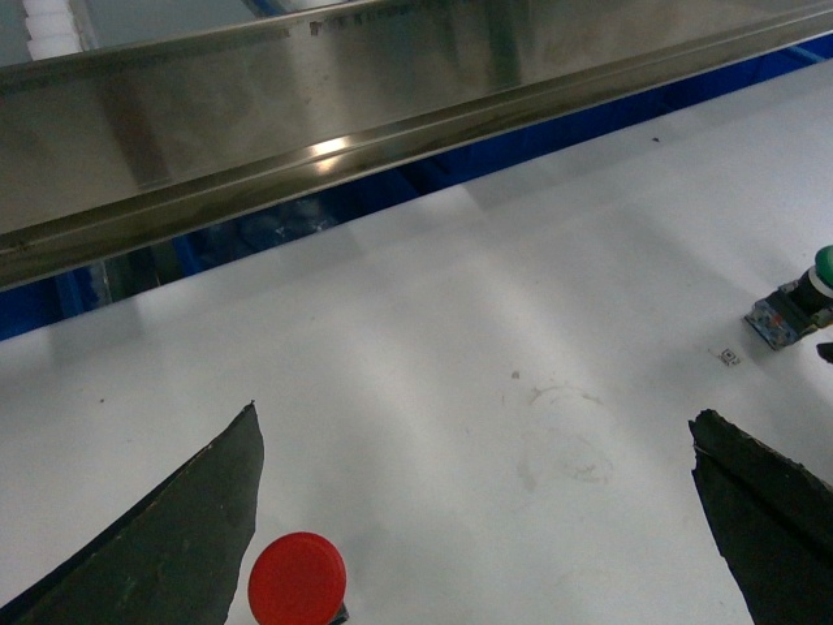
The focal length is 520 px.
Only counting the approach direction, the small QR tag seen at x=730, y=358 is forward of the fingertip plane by 22.6 cm.
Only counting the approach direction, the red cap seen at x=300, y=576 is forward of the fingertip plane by 5.0 cm.
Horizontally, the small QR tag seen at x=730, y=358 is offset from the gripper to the right.
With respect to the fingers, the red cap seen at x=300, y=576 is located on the left.
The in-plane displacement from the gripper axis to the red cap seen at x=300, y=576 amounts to 5.9 cm to the left and 12.0 cm down.
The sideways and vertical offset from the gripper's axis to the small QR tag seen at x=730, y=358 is 20.8 cm to the right and 13.9 cm down.
